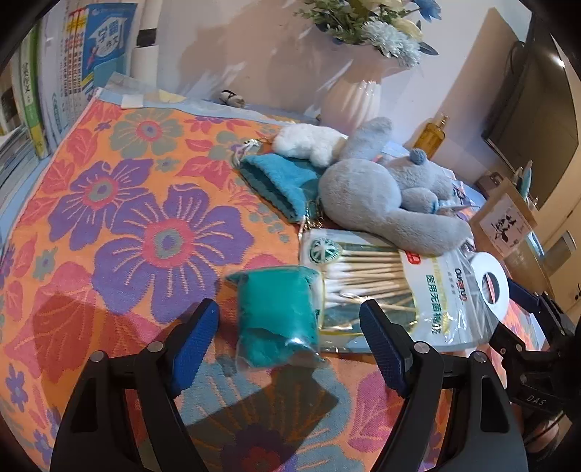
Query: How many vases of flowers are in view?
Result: There is one vase of flowers in view.
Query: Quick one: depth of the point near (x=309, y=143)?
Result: Around 8.5 inches.
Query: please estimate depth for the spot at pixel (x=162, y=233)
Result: About 5.5 inches from the camera.
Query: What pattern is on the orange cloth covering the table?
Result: It has a pattern of large flowers, mostly in purple and red.
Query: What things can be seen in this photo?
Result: There is a grey plush toy, a clear packet, a small teal item, a teal cloth, a white fluffy item, a white vase of flowers and black gripper fingers on a colourful cloth.
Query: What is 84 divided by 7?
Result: 84 divided by 7 is 12.
